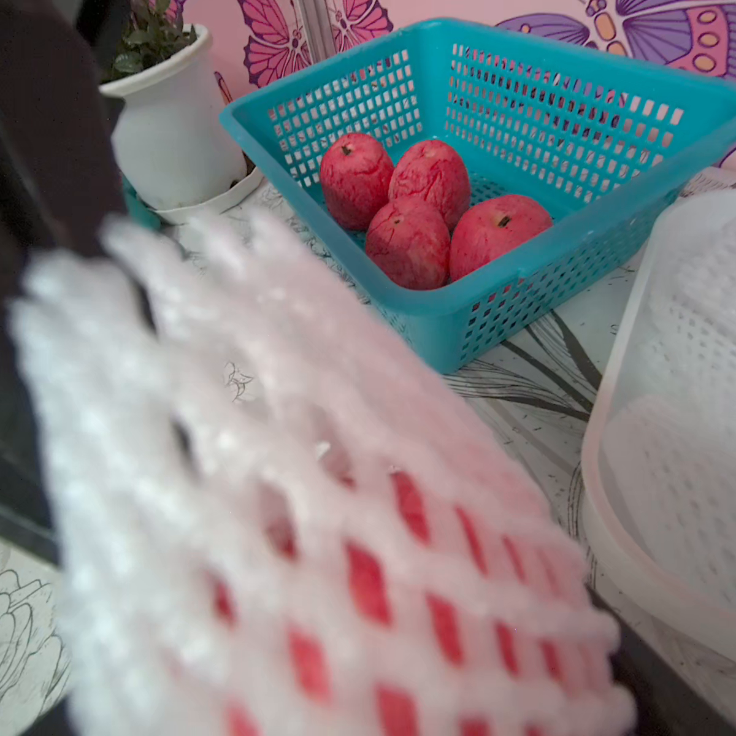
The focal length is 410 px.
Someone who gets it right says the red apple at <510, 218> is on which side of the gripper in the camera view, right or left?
right

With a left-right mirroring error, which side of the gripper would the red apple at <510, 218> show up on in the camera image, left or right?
left

